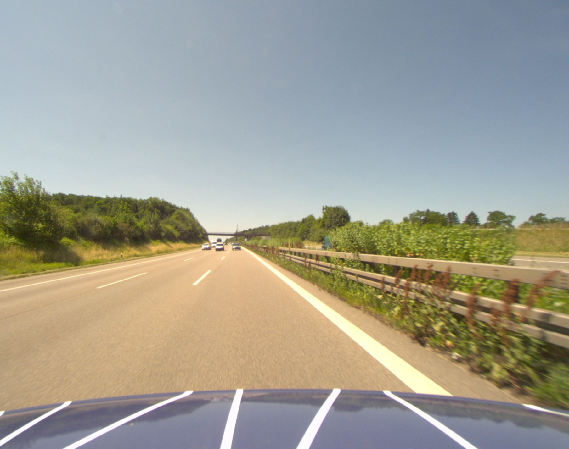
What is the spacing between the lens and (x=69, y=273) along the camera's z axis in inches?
674

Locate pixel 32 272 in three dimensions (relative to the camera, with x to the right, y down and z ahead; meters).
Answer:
(-18.01, 3.38, 17.65)

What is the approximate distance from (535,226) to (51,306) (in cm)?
3940

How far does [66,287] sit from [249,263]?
13616 mm

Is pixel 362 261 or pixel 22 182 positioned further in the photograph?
pixel 22 182

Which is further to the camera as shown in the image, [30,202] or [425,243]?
[30,202]

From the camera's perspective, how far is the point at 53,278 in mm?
14225

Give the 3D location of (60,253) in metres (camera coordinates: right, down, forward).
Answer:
(-21.26, 2.66, 23.90)

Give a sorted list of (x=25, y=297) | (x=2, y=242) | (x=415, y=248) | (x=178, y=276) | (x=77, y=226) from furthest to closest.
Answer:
(x=77, y=226) > (x=2, y=242) > (x=178, y=276) > (x=25, y=297) > (x=415, y=248)

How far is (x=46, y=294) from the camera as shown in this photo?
30.4 ft

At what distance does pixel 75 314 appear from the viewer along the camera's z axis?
638 cm

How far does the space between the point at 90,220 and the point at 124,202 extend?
51.3ft

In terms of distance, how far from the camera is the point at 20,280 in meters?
13.9

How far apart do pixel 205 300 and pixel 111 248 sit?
34239 millimetres

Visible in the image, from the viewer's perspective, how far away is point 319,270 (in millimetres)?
11523

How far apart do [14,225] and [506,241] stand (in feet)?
104

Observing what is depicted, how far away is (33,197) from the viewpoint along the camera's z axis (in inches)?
883

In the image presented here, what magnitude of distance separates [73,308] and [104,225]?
112 ft

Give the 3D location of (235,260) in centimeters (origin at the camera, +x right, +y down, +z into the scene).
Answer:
(-491, 343, 2667)

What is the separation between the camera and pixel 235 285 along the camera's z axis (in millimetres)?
11053

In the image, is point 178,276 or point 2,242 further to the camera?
point 2,242

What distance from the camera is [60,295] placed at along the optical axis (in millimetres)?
9050

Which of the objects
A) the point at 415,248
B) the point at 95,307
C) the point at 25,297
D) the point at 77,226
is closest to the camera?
the point at 415,248
